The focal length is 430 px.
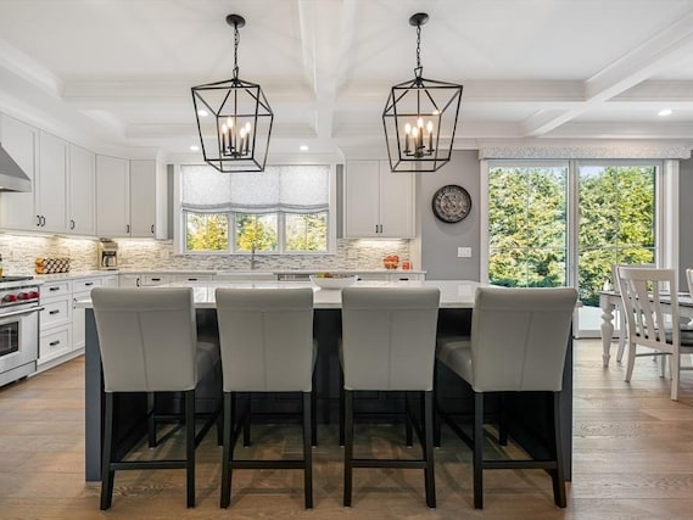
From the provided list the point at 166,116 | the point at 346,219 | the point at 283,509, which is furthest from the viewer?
the point at 346,219

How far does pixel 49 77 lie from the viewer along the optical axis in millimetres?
3611

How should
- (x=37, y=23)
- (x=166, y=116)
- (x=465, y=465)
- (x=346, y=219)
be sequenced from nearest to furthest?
(x=465, y=465)
(x=37, y=23)
(x=166, y=116)
(x=346, y=219)

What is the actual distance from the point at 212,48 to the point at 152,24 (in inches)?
18.0

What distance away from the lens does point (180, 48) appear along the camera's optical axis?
321 cm

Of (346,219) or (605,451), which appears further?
(346,219)

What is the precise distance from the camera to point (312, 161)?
232 inches

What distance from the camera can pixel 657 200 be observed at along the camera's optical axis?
223 inches

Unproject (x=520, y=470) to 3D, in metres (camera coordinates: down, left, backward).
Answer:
(1.14, -0.94, -2.32)

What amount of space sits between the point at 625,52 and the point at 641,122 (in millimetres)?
2324

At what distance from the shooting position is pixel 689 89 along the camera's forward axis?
4.00m

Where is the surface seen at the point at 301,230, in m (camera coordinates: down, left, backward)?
(-0.42, 0.65, -6.06)

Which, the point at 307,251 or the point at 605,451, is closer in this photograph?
the point at 605,451

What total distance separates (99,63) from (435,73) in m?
2.82

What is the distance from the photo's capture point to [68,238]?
5.30 metres

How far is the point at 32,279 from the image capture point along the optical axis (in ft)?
12.5

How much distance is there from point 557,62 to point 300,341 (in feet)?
10.6

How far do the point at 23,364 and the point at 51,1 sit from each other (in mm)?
2930

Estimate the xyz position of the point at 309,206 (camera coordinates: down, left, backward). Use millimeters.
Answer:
(-754, 519, -5983)

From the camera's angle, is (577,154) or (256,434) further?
(577,154)

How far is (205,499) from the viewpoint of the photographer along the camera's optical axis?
200cm

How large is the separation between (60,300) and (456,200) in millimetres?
4615

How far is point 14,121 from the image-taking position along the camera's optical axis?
3.94 meters
